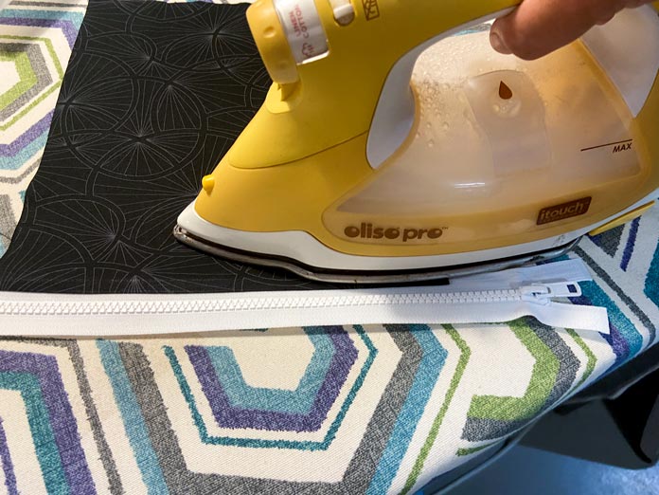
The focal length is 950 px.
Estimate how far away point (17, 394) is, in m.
0.449
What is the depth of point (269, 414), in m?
0.452
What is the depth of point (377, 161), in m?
0.449
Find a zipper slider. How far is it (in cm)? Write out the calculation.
Pixel: (549, 291)
Opposite edges: (522, 294), (580, 288)
Size in the image = sqrt((580 - 522)^2 + (294 - 288)^2) = 58 px
Actual size: about 3.0 cm
Distance = focal length * actual size / size in the image = 950 * 3.0 / 58 = 49.1 cm
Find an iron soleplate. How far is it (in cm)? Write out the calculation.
Pixel: (364, 273)
Opposite edges: (173, 233), (565, 253)
Size in the image = sqrt((565 - 173)^2 + (253 - 233)^2) = 393 px
Actual size: about 20.4 cm
Distance = focal length * actual size / size in the image = 950 * 20.4 / 393 = 49.3 cm
